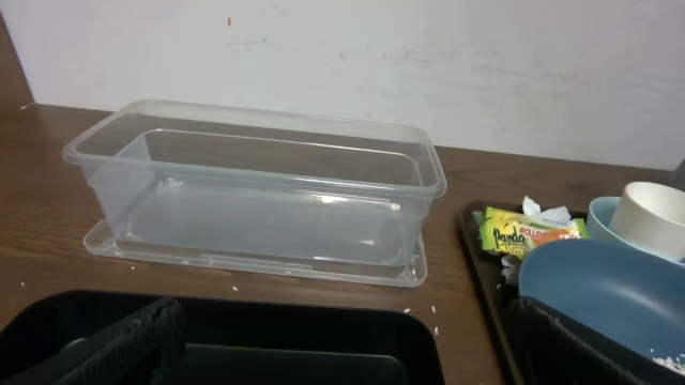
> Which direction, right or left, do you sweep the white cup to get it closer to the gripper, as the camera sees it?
Left
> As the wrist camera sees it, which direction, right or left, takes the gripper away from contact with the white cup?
Left
